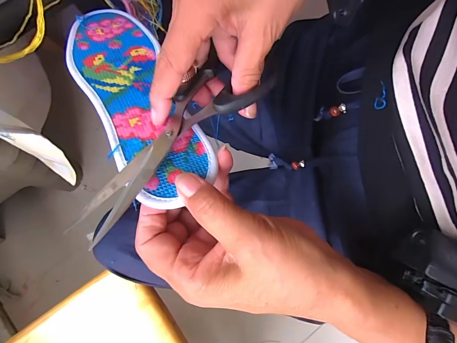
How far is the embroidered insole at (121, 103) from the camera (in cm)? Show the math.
Edge pixels: (84, 15), (183, 206)
Real size: about 17.4 cm
Size in pixels = sqrt((183 - 84)^2 + (206 - 15)^2) = 215 px
Focal length: about 280 px
Distance = focal length * real size / size in pixels = 280 * 17.4 / 215 = 22.7 cm
